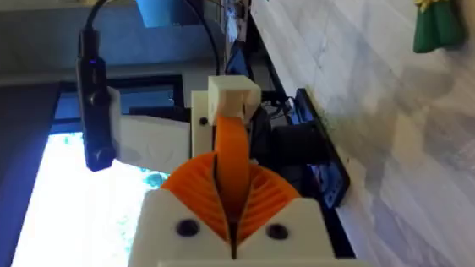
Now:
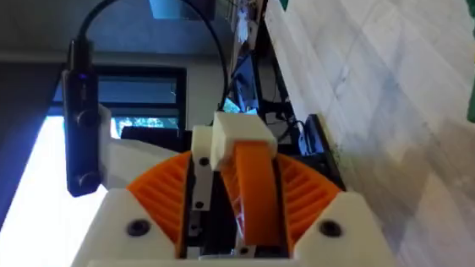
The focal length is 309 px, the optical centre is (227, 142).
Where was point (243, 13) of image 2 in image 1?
[231, 13]
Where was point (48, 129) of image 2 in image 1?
[52, 146]
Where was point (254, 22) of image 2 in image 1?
[243, 19]
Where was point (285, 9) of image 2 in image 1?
out of view
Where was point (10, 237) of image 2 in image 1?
[25, 255]
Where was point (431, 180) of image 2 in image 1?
[400, 119]
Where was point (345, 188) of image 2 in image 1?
[334, 148]
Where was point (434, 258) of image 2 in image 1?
[408, 184]
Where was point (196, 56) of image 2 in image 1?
[190, 61]
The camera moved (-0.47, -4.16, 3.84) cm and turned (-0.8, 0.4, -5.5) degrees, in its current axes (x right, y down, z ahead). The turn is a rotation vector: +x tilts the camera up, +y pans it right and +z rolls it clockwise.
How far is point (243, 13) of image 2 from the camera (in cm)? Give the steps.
Same point in image 1: (231, 13)
Lens distortion: small
Corrected for the turn = (231, 13) rotated by (0.8, -0.4, 5.5) degrees = (241, 9)
Disparity in y = 9 − 13 = -4 px, too small to triangulate
Depth by eye ≈ 164.7 cm
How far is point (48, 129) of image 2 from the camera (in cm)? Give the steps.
Same point in image 1: (52, 146)
Lens distortion: small
Corrected for the turn = (52, 146) rotated by (0.8, -0.4, 5.5) degrees = (50, 125)
Disparity in y = 125 − 129 = -4 px, too small to triangulate
Depth by eye ≈ 289.3 cm
